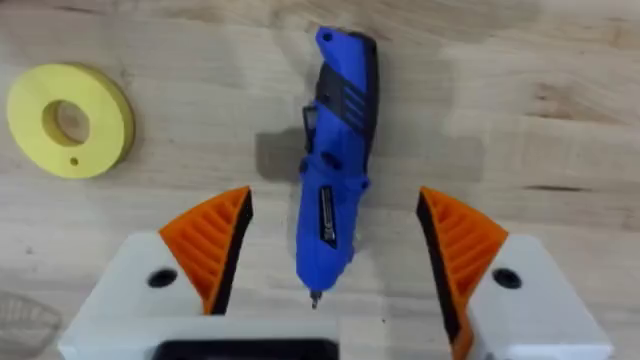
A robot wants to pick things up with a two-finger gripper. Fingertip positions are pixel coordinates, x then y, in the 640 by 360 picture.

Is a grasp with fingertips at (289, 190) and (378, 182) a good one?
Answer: Yes

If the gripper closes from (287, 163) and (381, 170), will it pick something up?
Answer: Yes

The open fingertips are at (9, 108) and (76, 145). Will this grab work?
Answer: No

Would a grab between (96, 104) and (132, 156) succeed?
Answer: No

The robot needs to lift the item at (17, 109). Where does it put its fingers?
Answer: [[0, 115], [85, 118]]

